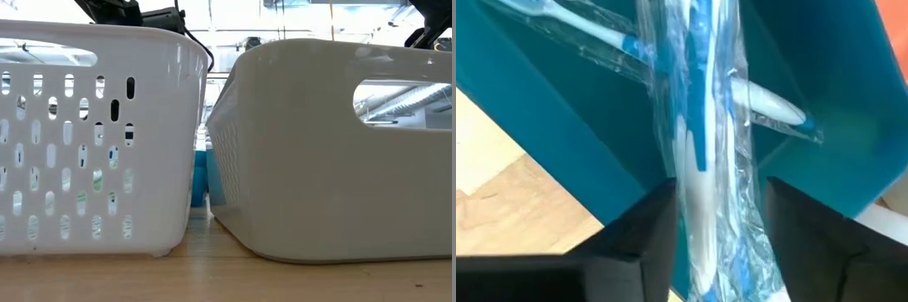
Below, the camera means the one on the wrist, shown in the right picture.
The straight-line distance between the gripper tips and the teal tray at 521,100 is 8 centimeters.
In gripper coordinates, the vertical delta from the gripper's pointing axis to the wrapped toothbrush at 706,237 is 1 centimeter down.
